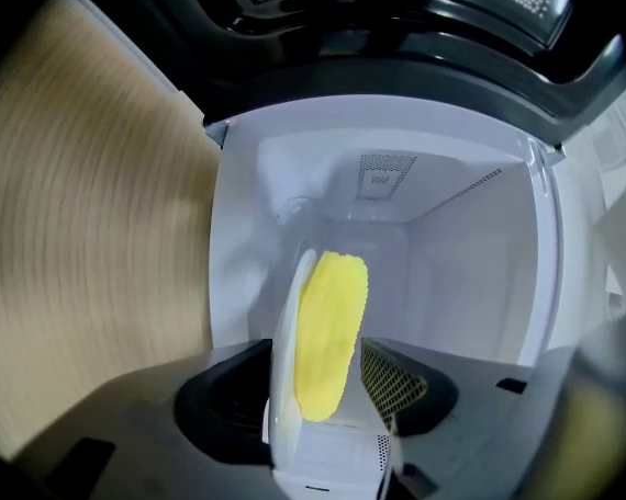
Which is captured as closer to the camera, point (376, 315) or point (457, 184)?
point (457, 184)

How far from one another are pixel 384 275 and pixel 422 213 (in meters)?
0.129

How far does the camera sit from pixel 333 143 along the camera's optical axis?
0.084 metres

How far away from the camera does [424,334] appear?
0.677 feet

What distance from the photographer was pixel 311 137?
0.265 ft

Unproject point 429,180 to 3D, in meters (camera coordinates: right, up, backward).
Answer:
(0.119, 0.073, -0.143)

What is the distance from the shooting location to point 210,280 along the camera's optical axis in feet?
0.280

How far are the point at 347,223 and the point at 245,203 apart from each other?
24.0 cm

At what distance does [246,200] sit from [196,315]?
0.079 metres

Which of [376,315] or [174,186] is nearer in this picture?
[174,186]

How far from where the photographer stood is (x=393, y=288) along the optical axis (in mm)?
281

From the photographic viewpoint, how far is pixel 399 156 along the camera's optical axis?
0.421ft

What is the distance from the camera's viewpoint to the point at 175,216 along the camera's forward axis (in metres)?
0.076

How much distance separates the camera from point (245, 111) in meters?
0.073

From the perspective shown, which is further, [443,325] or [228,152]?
[443,325]

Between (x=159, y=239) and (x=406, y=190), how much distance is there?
0.783 ft

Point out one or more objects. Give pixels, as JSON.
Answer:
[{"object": "white plate", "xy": [284, 385]}, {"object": "corn", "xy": [328, 331]}]

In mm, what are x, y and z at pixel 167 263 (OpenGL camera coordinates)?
(-78, -7, -72)
